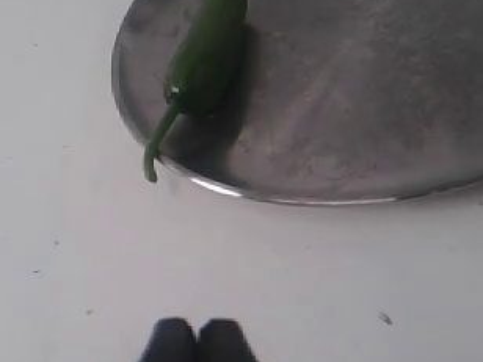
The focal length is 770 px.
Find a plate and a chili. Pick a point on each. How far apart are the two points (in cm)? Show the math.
Plate: pixel (438, 35), depth: about 32.5 cm
Chili: pixel (203, 65), depth: about 33.0 cm
Gap in the image plane: about 9.9 cm
Depth gap = 33.0 - 32.5 = 0.5 cm
Distance = sqrt(gap in the image plane^2 + depth gap^2) = sqrt(9.9^2 + 0.5^2) = 9.9 cm
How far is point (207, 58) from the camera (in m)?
0.333
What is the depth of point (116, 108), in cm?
36.2
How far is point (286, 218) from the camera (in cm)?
27.9
